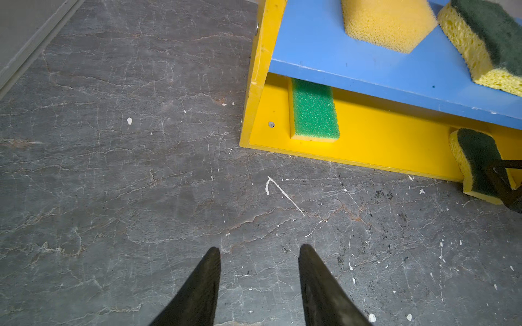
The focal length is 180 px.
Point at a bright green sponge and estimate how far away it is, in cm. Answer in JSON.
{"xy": [314, 125], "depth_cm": 26.2}
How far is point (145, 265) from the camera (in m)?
0.192
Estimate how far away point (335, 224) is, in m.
0.247
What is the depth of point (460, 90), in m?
0.169
